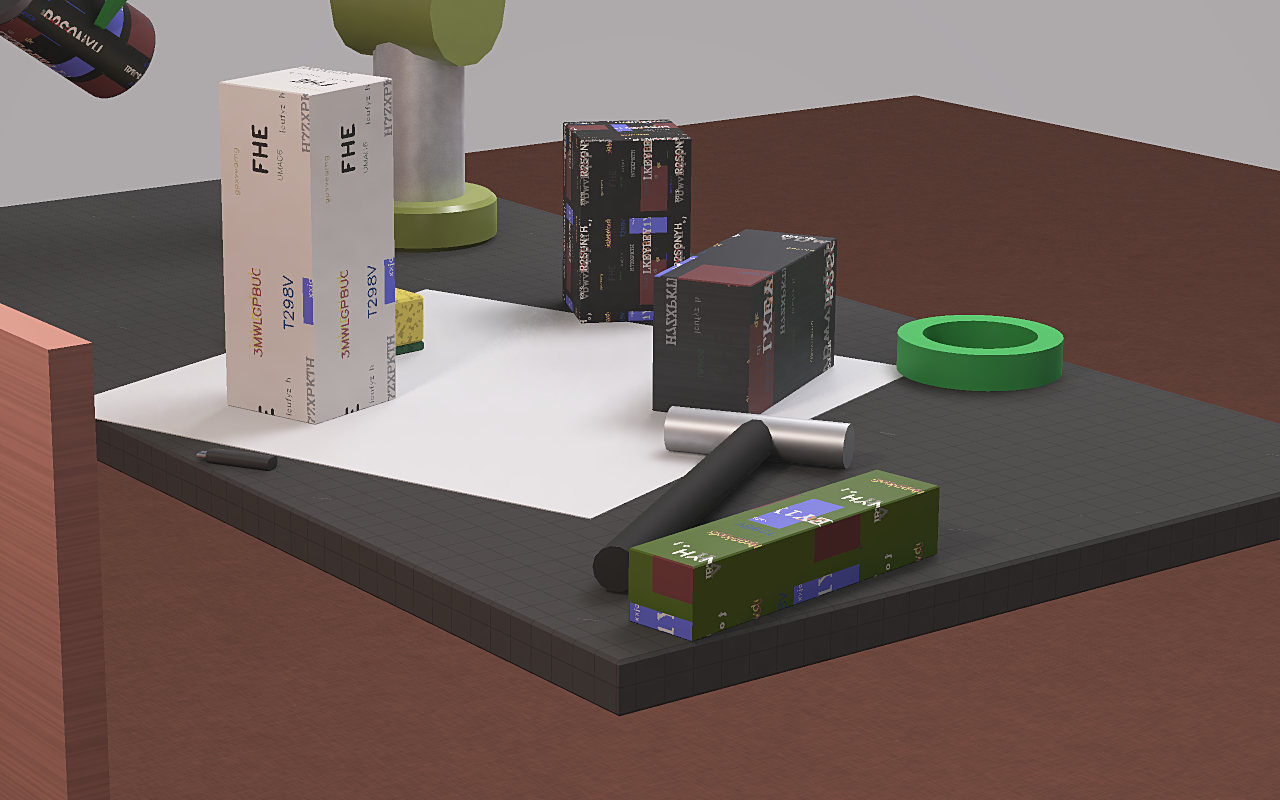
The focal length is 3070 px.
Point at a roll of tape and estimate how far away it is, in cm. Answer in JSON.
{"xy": [979, 352], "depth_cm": 197.7}
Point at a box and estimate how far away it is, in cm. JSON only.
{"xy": [781, 554], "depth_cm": 155.4}
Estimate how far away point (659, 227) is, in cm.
213.3
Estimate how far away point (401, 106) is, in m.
2.352
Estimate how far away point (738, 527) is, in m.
1.567
